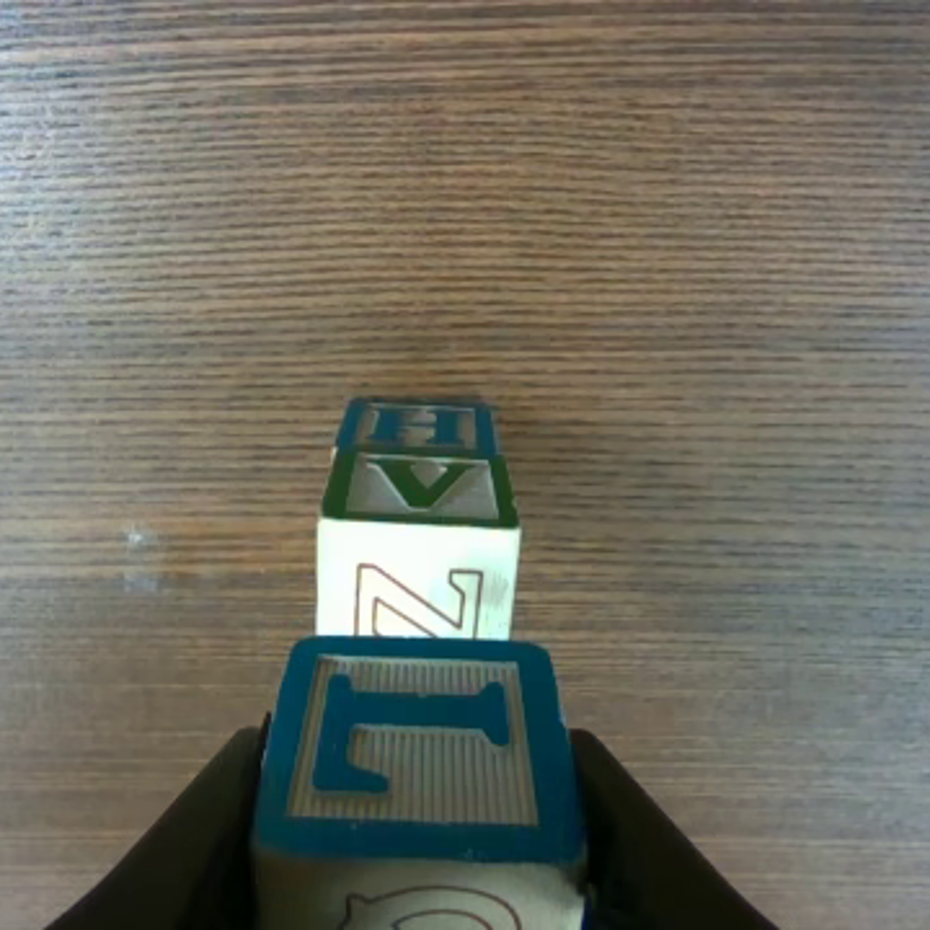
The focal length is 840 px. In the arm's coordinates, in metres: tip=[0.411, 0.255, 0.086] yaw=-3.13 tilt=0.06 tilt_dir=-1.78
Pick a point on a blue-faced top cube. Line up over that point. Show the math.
Blue-faced top cube: pixel (435, 427)
Going straight down, the gripper lands at: (415, 614)
Gap right in the picture ≈ 0.004 m
Gap up in the picture ≈ 0.017 m
Picture right, in the arm's axes = (cos(yaw), sin(yaw)) = (cos(-3.13), sin(-3.13)) = (-1.000, -0.012)
Picture up, in the arm's axes = (-sin(yaw), cos(yaw)) = (0.012, -1.000)
Move = gap right × picture right + gap up × picture up = 0.004 × (-1.000, -0.012) + 0.017 × (0.012, -1.000) = (-0.004, -0.017) m
New position = tip + move = (0.411, 0.255) + (-0.004, -0.017) = (0.407, 0.238) m
Length of the move = √((-0.004)² + (-0.017)²) = 0.017 m
Already lined up (within 0.02 m)? 0.017 < 0.02, so yes
